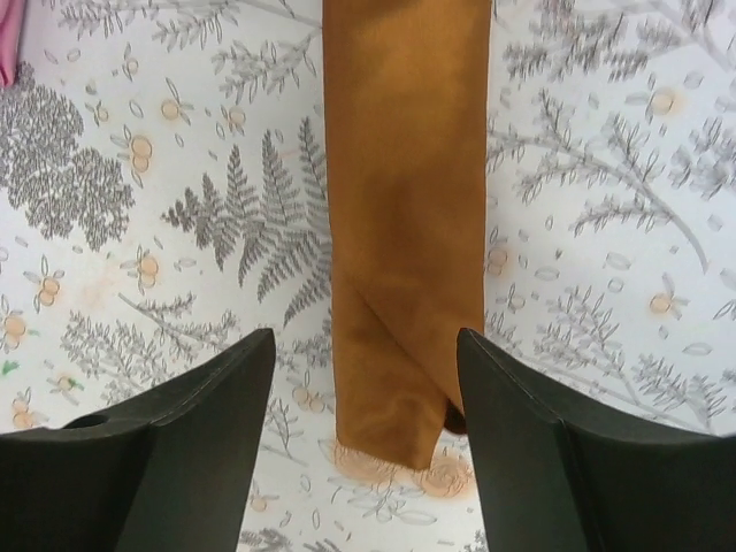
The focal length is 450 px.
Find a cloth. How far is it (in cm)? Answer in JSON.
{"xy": [405, 60], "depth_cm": 16.7}
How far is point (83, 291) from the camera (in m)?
0.244
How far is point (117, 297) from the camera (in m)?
0.242
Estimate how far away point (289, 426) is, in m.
0.248
